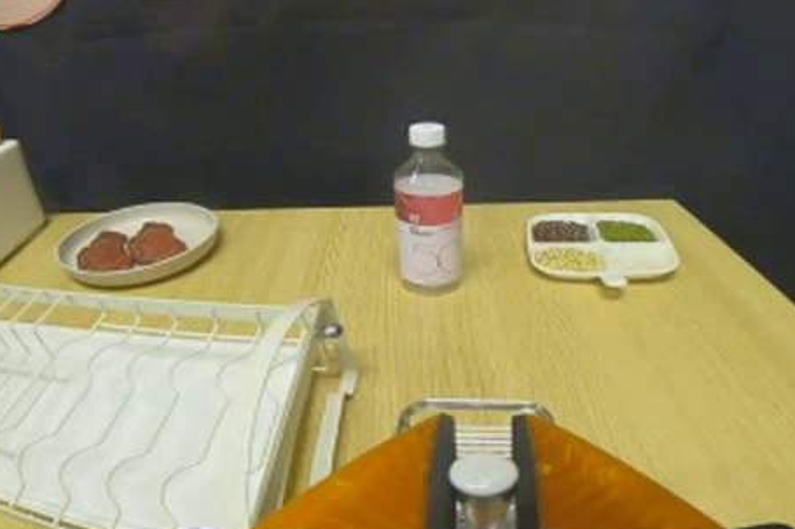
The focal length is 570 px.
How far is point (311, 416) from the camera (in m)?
0.355
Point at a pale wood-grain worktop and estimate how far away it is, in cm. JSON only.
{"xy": [731, 381], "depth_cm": 39.4}
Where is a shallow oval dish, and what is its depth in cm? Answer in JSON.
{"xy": [138, 243], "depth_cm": 56.5}
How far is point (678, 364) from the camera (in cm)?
42.0
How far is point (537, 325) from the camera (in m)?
0.474
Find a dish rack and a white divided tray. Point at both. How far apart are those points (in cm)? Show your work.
Dish rack: pixel (76, 398), depth ≈ 33.5 cm
White divided tray: pixel (603, 247), depth ≈ 58.3 cm
Difference across the image ≈ 44.9 cm
Depth difference = 58.3 - 33.5 = 24.8 cm
Distance = √(difference across the image² + depth difference²) = √(44.9² + 24.8²) = 51.3 cm
